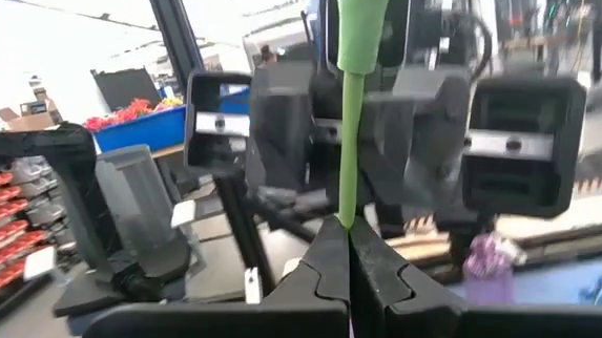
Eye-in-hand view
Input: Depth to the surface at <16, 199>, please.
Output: That's 3040 millimetres.
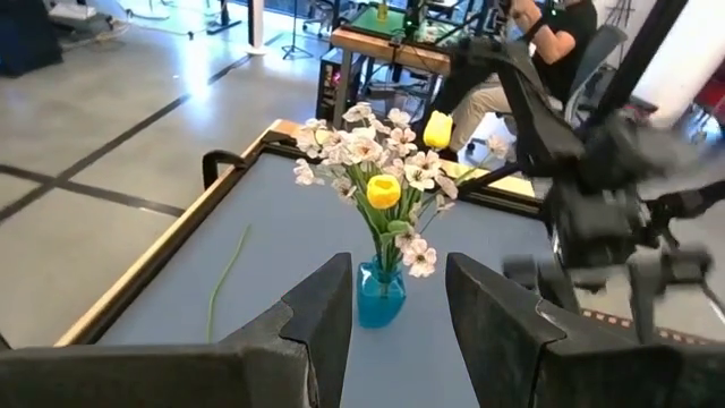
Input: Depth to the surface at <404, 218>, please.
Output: That's 419 millimetres.
